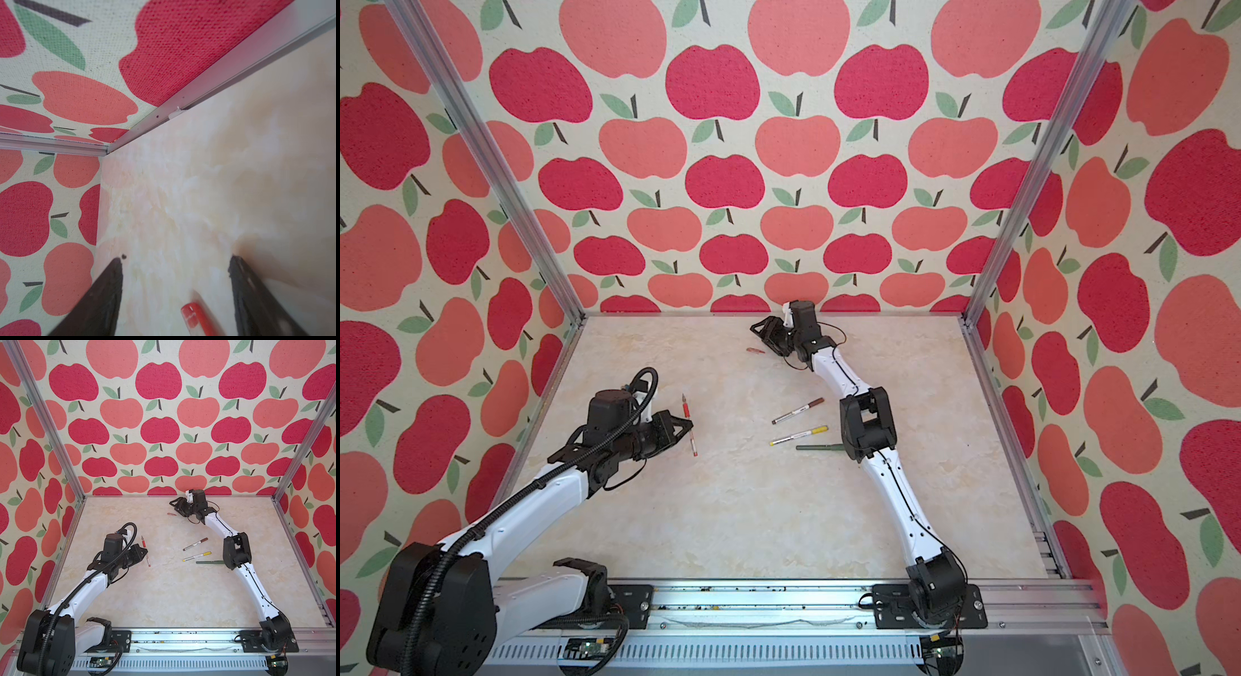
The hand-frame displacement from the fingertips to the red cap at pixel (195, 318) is one centimetre to the right, five centimetres down and zero centimetres forward.
